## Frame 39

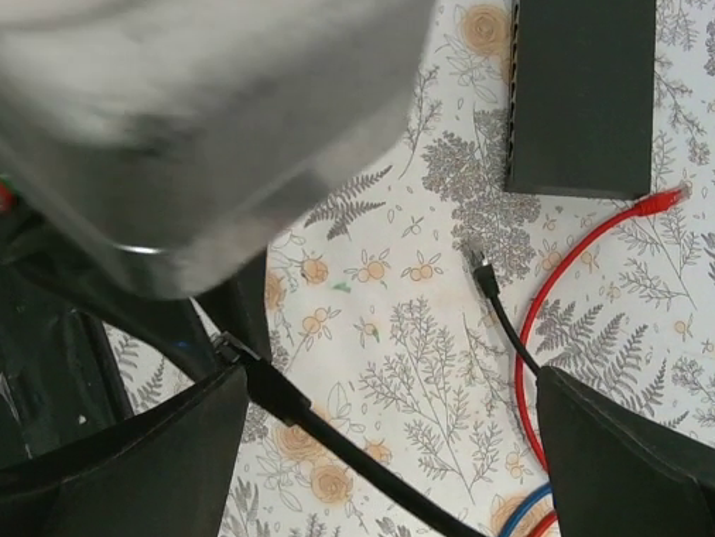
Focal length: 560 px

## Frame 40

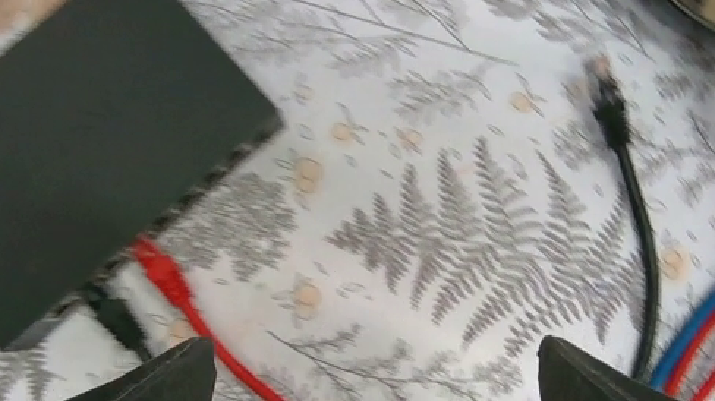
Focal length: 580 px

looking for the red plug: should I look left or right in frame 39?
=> right
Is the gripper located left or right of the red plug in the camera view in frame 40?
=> right
